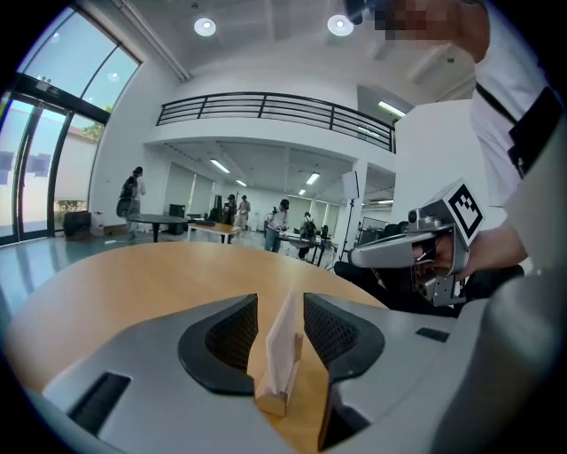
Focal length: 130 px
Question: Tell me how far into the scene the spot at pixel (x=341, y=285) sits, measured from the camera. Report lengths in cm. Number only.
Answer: 45.8

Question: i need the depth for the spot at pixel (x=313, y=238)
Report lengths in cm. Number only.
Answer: 261.8

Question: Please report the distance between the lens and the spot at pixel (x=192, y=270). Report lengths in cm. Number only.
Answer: 37.2

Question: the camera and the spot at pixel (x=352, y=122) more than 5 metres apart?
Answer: No.

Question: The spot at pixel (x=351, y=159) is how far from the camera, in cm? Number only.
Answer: 215.3

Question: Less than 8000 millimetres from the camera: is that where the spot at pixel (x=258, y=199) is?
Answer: Yes.

